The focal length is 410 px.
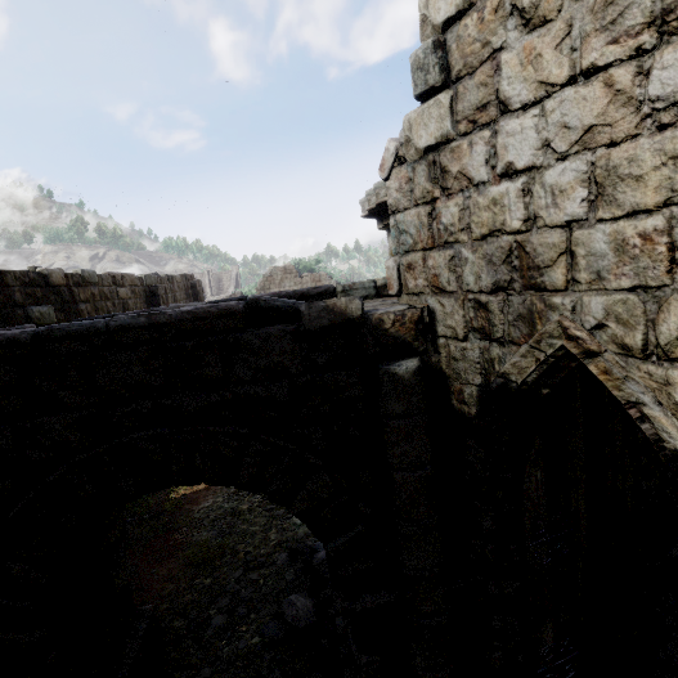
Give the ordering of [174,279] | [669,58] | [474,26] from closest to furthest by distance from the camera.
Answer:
[669,58] → [474,26] → [174,279]

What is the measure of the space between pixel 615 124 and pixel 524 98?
68 cm

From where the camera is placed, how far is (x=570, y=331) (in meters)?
2.71

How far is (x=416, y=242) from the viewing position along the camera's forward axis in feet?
13.1

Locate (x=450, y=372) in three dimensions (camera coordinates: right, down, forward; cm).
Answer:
(106, 32, 391)

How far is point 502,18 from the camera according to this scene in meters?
2.79

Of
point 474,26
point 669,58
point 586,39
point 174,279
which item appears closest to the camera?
point 669,58

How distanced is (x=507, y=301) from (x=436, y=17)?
2282 millimetres

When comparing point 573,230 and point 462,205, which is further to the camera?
point 462,205

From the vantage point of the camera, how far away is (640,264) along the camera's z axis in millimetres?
2340

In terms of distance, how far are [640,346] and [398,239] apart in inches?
94.7

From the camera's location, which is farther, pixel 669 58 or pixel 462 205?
pixel 462 205

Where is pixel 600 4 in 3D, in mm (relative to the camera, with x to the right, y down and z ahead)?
(1442, -1848, 2270)

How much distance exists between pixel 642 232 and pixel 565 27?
4.31 feet

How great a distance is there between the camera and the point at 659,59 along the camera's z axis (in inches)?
82.3

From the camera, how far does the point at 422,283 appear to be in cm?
403

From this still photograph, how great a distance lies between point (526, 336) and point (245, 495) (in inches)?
390

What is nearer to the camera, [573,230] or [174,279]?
[573,230]

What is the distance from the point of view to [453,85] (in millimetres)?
3255

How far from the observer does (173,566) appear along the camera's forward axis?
8386 mm

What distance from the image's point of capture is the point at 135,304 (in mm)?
13617

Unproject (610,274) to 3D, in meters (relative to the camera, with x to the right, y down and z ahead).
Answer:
(1.64, -0.39, 2.49)

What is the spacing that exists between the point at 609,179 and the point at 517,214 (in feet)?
2.09
